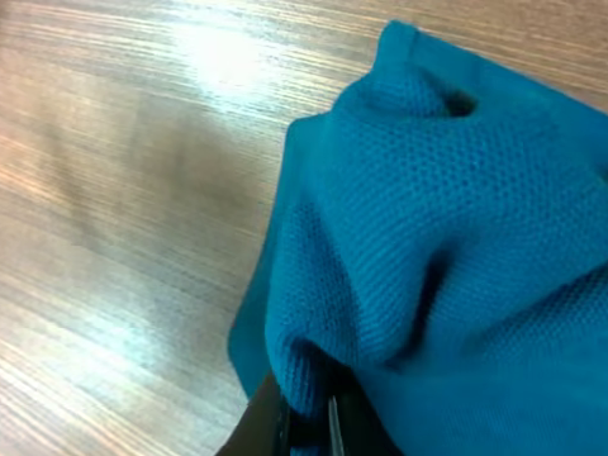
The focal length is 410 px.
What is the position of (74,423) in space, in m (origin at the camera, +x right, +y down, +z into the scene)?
(-0.172, 0.147, 0.311)

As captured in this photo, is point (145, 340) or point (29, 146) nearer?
point (145, 340)

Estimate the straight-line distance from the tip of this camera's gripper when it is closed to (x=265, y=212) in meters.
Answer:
0.165

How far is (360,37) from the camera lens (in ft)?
0.745

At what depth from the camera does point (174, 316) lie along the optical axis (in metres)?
0.277

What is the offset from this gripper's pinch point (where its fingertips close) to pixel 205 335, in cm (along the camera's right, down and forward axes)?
(-6.6, 3.5, 17.5)

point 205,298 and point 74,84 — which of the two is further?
point 74,84

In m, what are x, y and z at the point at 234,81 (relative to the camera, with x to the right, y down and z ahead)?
(-0.042, -0.090, 0.253)

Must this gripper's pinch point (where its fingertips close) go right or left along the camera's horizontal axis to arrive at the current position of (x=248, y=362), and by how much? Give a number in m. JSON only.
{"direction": "left", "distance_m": 0.037}

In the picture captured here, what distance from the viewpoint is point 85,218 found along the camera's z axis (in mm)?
298

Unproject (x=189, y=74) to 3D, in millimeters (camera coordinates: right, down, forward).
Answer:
(-73, -98, 263)

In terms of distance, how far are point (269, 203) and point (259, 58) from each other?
3.43 inches

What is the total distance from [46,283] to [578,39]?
0.372 meters

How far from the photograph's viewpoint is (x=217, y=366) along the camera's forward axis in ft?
0.878

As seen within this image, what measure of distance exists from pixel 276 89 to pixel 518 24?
0.133 meters

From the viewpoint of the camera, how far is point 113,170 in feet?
0.942

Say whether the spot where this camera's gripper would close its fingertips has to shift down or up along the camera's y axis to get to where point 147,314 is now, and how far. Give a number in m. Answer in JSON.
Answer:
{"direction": "down", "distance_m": 0.025}

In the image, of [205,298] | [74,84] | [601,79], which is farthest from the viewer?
[74,84]

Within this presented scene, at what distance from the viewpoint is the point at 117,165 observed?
11.26 inches

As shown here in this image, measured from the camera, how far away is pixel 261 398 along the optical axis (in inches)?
2.82

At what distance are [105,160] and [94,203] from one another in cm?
3.2

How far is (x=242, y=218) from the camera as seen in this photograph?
25.7cm

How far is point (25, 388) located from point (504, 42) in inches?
15.97

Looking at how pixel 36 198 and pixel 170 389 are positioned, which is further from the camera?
pixel 36 198

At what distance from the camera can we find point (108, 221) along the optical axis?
0.291 m

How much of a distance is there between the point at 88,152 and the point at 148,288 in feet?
0.348

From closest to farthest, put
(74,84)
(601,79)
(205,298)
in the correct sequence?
(601,79) → (205,298) → (74,84)
